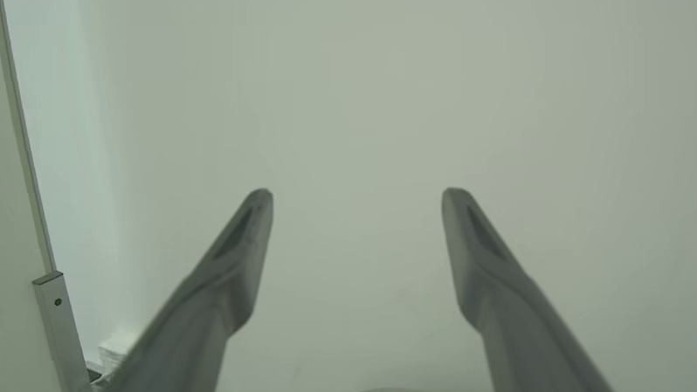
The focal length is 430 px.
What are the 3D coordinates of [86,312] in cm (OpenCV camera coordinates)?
(-50.9, 22.5, 81.0)

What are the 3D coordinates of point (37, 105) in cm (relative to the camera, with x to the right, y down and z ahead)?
(-52.4, -15.4, 69.7)

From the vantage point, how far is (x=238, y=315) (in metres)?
0.087

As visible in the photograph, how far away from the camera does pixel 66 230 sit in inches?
30.00

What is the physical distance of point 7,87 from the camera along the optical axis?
25.84 inches

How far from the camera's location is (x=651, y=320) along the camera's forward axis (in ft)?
1.557

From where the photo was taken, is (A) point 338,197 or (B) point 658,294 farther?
(A) point 338,197

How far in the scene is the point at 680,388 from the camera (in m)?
0.475

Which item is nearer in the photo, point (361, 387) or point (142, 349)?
point (142, 349)

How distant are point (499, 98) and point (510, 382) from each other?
0.475 m

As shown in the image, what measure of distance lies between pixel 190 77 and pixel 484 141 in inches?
17.72

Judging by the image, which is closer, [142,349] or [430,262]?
[142,349]

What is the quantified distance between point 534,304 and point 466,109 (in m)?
0.469

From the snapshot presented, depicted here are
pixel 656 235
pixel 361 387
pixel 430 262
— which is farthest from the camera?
pixel 361 387

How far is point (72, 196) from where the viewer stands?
29.88 inches

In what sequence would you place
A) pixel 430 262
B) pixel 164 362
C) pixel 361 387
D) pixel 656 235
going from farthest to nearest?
pixel 361 387, pixel 430 262, pixel 656 235, pixel 164 362

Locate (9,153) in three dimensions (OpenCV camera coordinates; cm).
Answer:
(-55.2, -7.0, 66.9)

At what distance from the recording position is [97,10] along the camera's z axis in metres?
0.702

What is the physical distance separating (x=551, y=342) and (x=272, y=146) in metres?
0.589

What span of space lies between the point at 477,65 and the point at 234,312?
48.5 cm

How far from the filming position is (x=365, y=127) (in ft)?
1.867

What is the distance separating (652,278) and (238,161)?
0.566 meters

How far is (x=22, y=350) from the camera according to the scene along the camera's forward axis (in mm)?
715
